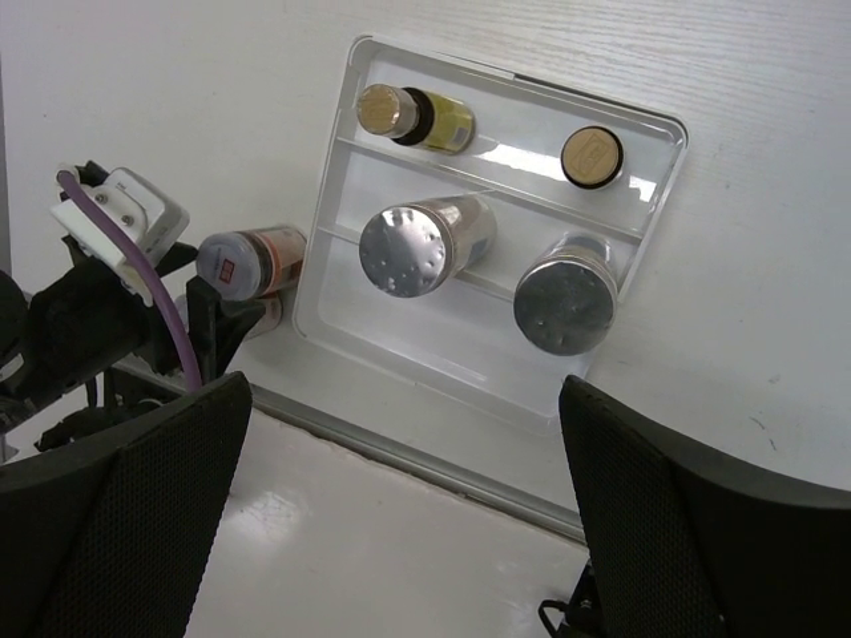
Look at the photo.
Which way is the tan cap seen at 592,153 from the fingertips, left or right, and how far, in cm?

right: 9.1 centimetres

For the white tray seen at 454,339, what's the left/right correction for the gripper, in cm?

right: 3.1 centimetres

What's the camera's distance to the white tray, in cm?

approximately 48.6 centimetres

